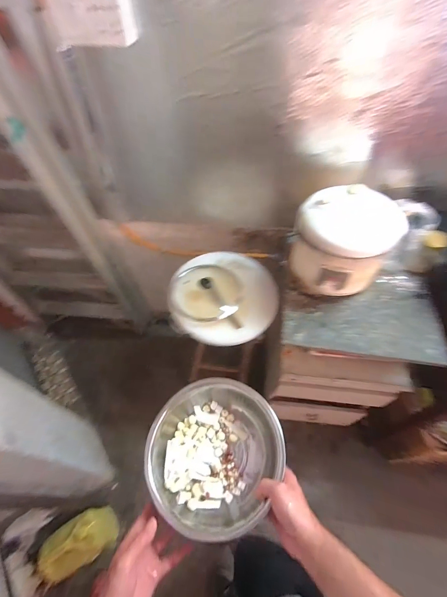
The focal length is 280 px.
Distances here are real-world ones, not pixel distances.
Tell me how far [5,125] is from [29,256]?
0.869 metres

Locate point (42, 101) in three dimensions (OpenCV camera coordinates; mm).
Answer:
(-521, -565, 808)

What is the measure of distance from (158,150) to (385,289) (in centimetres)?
93.2

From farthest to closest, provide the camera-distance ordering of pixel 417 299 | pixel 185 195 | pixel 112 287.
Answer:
pixel 112 287, pixel 185 195, pixel 417 299

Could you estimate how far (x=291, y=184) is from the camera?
1025 mm

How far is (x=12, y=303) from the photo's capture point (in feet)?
5.000

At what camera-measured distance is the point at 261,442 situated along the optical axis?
0.517 meters

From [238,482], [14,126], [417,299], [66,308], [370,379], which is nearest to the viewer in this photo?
[238,482]

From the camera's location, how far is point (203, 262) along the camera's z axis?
1072 millimetres

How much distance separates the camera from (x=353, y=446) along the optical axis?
138.5 cm

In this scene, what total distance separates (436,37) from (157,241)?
1081 millimetres

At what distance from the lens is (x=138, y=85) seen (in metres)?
0.841

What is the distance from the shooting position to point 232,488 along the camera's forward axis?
506 mm

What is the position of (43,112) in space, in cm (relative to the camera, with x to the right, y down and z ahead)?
(-52.3, -54.0, 81.7)

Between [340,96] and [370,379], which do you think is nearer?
[340,96]

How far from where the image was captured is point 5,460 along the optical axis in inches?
24.11

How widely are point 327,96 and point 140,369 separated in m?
1.521

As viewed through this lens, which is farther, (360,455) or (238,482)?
(360,455)

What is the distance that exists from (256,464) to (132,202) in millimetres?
1019

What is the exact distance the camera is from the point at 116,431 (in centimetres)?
155.5

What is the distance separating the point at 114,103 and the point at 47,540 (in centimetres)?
149.2

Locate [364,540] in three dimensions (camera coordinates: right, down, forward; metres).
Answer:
(0.633, 1.085, 1.258)

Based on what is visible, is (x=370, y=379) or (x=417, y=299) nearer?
(x=417, y=299)
